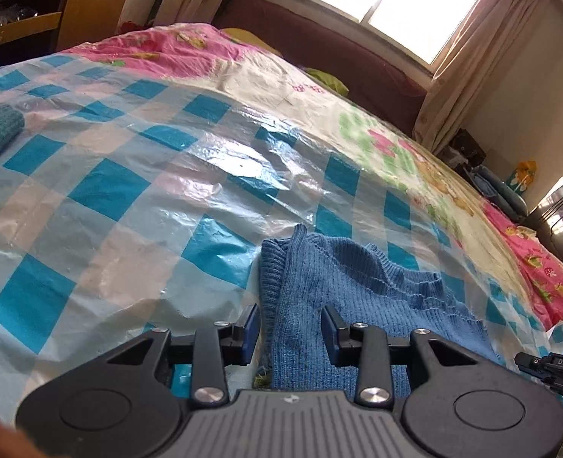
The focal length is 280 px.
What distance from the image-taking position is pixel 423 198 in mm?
487

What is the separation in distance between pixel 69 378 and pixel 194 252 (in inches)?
6.10

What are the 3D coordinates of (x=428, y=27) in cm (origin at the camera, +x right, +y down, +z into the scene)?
(113.7, -162.4, 159.2)

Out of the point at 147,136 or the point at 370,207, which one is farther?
the point at 370,207

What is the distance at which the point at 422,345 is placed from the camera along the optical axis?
0.08 metres

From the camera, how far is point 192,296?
7.17 inches

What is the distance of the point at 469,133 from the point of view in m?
1.76

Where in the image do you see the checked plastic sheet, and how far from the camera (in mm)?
[137, 209], 201 mm

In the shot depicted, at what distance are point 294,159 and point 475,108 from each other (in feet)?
6.95

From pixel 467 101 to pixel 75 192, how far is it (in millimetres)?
2180

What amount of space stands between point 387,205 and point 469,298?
205 millimetres

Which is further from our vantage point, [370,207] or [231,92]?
[231,92]

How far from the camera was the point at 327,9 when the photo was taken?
1599 millimetres

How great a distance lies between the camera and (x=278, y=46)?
166.8 centimetres

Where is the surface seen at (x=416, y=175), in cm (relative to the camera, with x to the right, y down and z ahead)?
(35.0, -14.4, 66.9)

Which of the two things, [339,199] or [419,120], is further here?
[419,120]

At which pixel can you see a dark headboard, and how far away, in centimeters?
(327, 38), 161.3 centimeters

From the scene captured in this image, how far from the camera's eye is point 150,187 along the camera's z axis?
22.3 cm

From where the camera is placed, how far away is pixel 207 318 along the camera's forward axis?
0.18m

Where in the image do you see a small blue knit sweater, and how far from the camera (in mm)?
(349, 285), 255 mm
